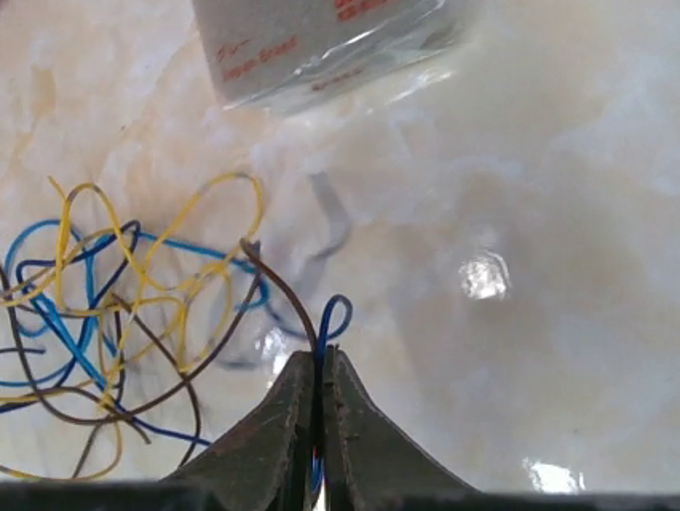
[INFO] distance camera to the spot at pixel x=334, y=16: 16.6 cm
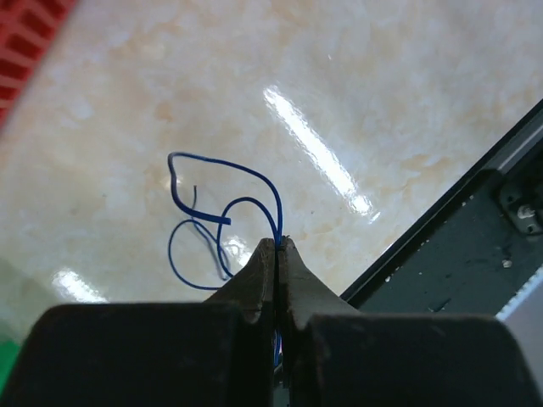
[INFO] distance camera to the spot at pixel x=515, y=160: 31.4 cm
